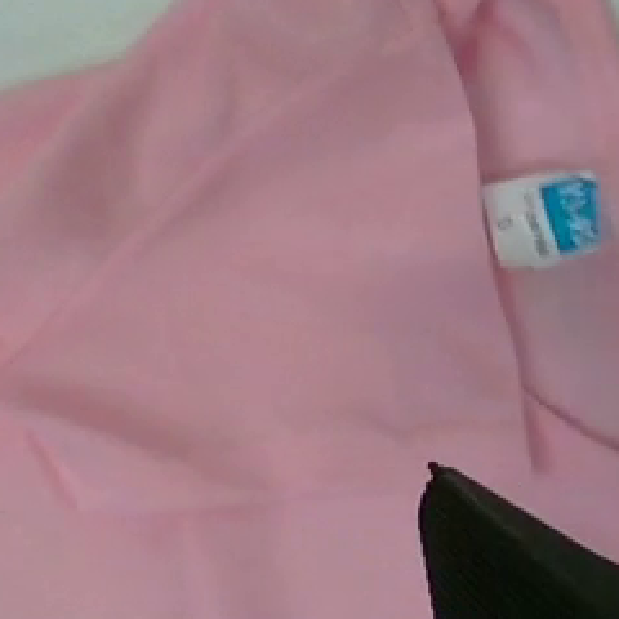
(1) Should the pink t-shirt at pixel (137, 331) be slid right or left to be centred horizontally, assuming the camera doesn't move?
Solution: right
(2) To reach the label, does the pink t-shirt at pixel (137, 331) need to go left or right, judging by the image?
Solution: right
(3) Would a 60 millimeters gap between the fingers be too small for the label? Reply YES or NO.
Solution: NO
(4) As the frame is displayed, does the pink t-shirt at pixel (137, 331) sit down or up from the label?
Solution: down
